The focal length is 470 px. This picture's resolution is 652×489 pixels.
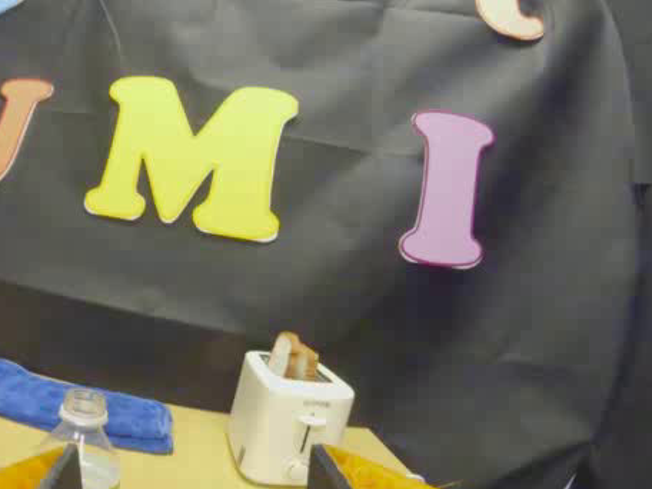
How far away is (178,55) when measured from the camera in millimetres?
809

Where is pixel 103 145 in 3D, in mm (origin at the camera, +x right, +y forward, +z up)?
(-410, 776, 219)

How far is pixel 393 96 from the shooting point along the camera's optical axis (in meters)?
0.805

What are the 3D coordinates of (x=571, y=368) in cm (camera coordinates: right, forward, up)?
(46.7, 72.8, -24.3)

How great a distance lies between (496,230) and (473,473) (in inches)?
19.25

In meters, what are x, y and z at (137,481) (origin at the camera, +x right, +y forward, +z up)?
(-0.205, 0.448, -0.325)

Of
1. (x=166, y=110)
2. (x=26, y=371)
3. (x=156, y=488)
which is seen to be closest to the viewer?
(x=156, y=488)

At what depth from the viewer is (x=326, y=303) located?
0.757 metres

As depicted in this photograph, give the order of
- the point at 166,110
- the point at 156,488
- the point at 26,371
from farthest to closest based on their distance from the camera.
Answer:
the point at 166,110 → the point at 26,371 → the point at 156,488

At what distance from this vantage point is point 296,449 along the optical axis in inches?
20.24

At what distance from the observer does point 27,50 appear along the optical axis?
2.624 ft

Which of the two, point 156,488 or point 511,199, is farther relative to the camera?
point 511,199

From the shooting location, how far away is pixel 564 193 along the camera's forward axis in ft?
2.522

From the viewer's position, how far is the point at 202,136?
2.573 feet

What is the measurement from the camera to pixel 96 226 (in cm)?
75.1

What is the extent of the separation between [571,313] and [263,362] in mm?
552

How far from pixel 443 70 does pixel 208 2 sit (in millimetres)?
515

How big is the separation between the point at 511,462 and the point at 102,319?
81.1cm

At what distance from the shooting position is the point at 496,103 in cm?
79.1

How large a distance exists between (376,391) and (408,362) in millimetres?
79

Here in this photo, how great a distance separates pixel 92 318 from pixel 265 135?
1.587 ft
